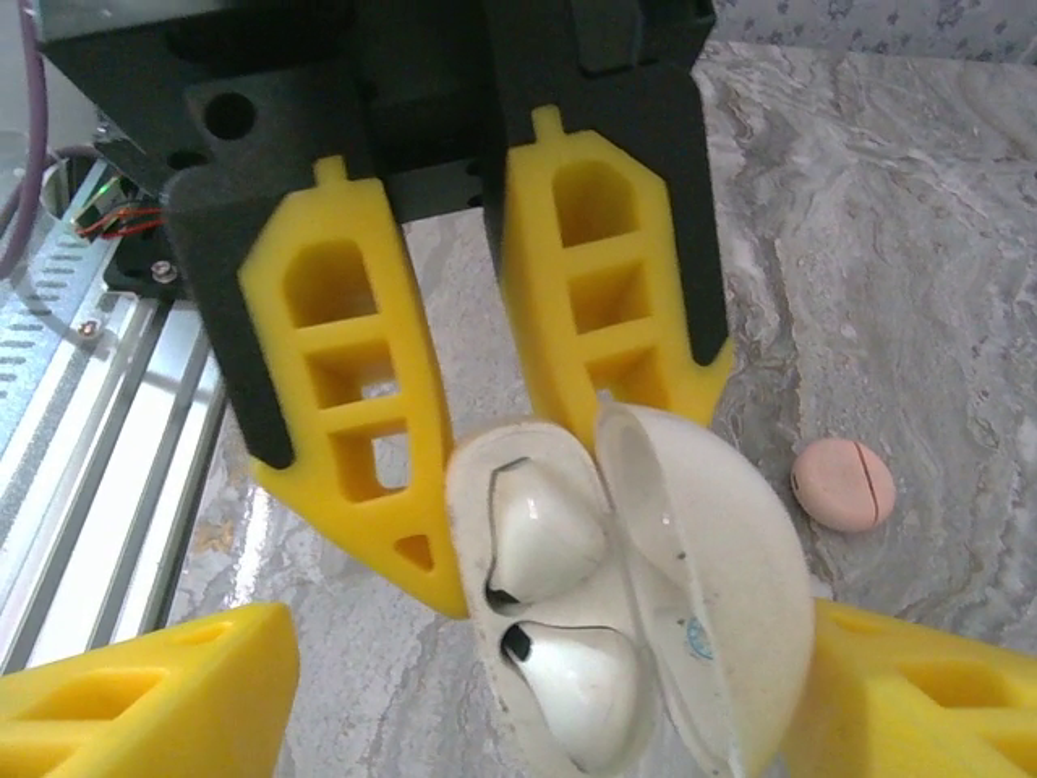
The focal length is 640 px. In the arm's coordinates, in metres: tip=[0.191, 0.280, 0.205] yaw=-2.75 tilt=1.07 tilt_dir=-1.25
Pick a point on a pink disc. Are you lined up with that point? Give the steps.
Pink disc: at (844, 483)
Going straight down, the gripper lands at: (527, 629)
Gap right in the image ~ 0.180 m
Gap up in the image ~ 0.115 m
Image right, in the arm's axes = (cos(yaw), sin(yaw)) = (cos(-2.75), sin(-2.75)) = (-0.924, -0.382)
Image up, in the arm's axes = (-sin(yaw), cos(yaw)) = (0.382, -0.924)
Move = gap right * image right + gap up * image up = 0.180 * (-0.924, -0.382) + 0.115 * (0.382, -0.924) = (-0.122, -0.175) m
New position = tip + move = (0.191, 0.280) + (-0.122, -0.175) = (0.069, 0.105) m
Distance to move = sqrt((-0.122)**2 + (-0.175)**2) = 0.213 m
Lined up (within 0.02 m)? 0.213 >= 0.02, so no
